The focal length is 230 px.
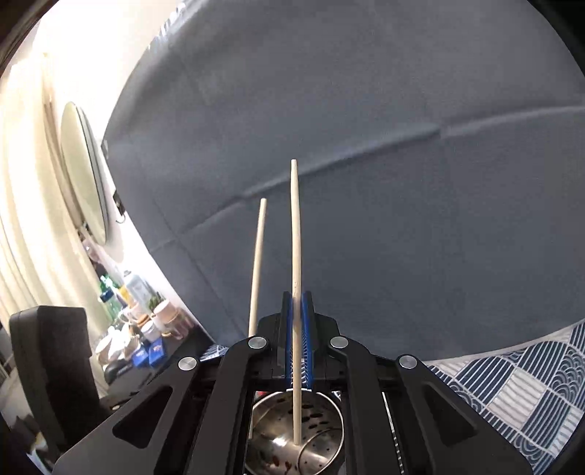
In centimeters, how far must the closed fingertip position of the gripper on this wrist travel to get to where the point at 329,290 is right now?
14.6

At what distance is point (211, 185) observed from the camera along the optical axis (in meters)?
0.263

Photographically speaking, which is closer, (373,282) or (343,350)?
(343,350)

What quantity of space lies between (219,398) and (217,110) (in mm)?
254

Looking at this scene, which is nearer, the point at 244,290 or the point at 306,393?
the point at 306,393

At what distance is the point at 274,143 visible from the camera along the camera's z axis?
20.1 centimetres

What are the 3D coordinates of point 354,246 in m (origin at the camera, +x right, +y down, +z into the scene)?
(0.063, 0.003, 0.221)

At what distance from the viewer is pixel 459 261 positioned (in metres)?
0.175

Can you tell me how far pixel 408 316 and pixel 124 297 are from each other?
0.879m

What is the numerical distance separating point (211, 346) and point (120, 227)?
434 mm

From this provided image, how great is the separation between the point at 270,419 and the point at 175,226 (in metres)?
0.325

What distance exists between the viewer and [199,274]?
1.292 ft

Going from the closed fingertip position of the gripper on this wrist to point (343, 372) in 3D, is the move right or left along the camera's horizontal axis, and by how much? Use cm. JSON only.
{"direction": "right", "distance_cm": 1.7}

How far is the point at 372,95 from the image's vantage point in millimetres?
142

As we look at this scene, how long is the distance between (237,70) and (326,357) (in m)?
0.248

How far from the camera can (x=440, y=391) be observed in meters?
0.047

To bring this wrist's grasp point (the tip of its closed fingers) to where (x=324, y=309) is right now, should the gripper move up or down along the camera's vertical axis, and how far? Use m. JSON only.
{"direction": "down", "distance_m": 0.052}

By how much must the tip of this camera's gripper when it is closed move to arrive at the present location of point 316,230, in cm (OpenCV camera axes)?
(2.4, -5.0, 10.1)

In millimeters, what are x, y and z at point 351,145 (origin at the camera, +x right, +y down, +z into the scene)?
(50, -82, 172)

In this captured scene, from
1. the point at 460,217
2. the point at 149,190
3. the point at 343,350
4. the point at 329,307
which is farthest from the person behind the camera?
the point at 149,190

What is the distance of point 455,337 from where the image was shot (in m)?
0.219

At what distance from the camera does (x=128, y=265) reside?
62.2 centimetres

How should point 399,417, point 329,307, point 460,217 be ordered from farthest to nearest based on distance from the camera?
1. point 329,307
2. point 460,217
3. point 399,417

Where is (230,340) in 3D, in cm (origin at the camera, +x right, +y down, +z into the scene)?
(-15.1, 23.8, 50.1)

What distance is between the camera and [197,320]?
543 mm

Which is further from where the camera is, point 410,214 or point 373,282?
point 373,282

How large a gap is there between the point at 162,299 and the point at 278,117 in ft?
2.020
